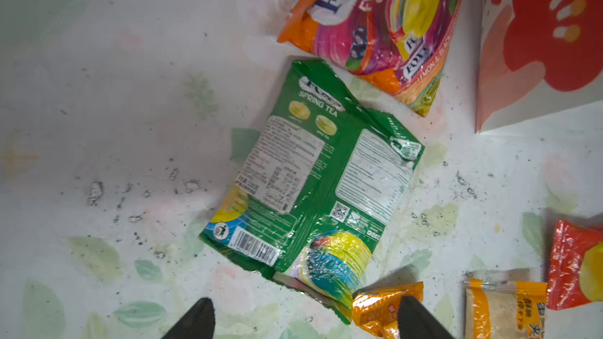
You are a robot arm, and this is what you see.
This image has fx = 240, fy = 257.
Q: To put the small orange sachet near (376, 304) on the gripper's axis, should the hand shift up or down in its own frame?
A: It's down in the gripper's frame.
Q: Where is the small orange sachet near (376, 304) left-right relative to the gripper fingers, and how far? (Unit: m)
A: 0.062 m to the right.
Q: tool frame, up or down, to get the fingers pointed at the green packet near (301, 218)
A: It's down in the gripper's frame.
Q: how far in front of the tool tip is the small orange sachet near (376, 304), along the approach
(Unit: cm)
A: About 8.1 cm, forward only.
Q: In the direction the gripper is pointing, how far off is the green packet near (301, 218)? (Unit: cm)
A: 8.7 cm ahead.
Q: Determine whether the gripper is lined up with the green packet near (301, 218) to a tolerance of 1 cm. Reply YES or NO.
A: NO
